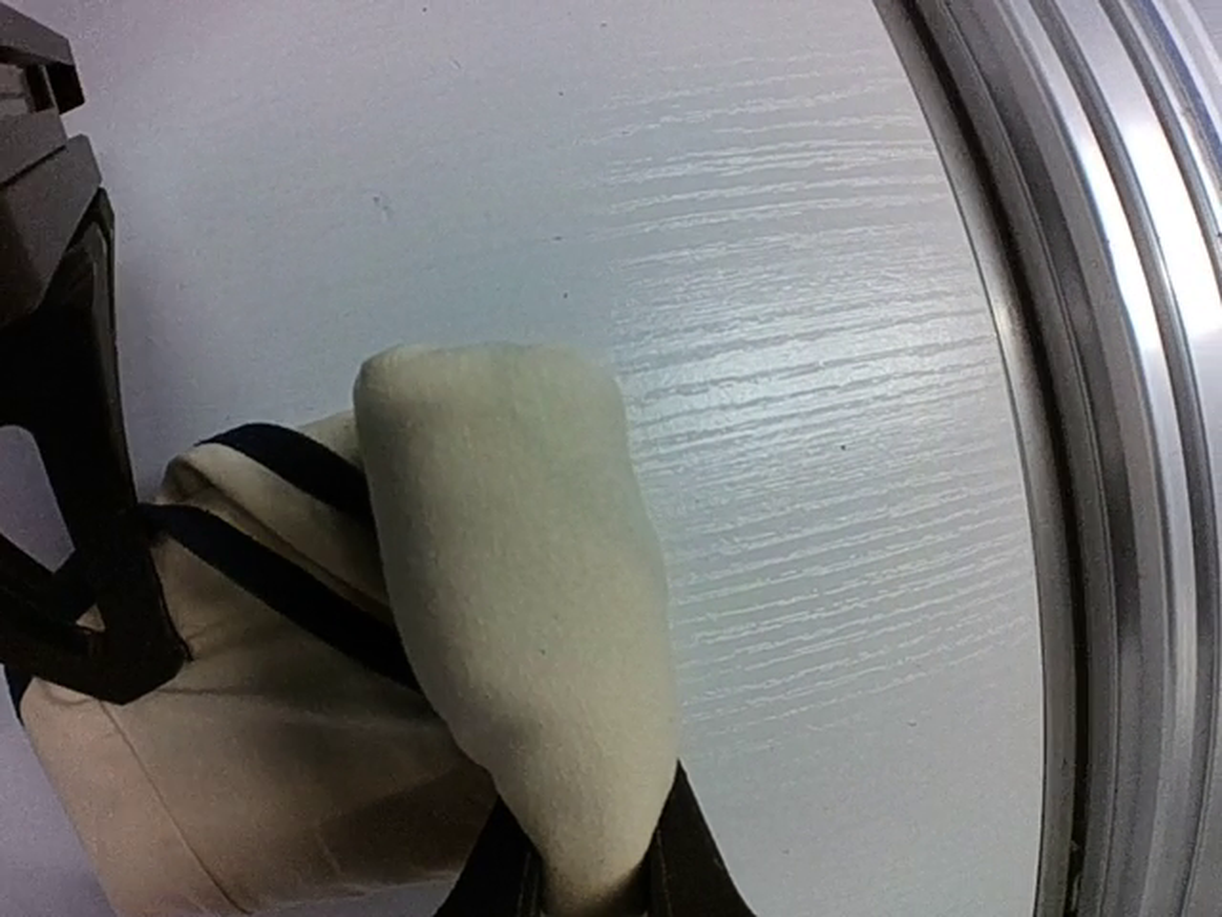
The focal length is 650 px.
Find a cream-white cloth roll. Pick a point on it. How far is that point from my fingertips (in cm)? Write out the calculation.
Where the fingertips would meet: at (591, 783), depth ≈ 9.3 cm
Cream-white cloth roll: at (516, 533), depth ≈ 7.0 cm
Forward = object depth - fingertip depth = 7.0 - 9.3 = -2.3 cm
Right of the fingertips ≈ -0.8 cm
Down from the fingertips ≈ -4.3 cm
Total distance = √(forward² + right² + down²) = √((-2.3)² + (-0.8)² + (-4.3)²) = 4.9 cm
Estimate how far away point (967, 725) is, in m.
0.105
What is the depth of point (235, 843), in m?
0.090
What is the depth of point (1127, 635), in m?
0.107
